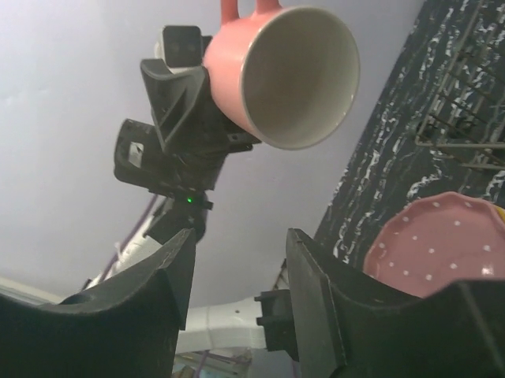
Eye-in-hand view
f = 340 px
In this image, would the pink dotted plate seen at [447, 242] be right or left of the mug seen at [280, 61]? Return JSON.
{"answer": "right"}

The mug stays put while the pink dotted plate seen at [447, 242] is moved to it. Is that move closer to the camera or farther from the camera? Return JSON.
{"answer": "closer"}

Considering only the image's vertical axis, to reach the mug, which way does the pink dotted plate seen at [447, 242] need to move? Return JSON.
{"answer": "up"}

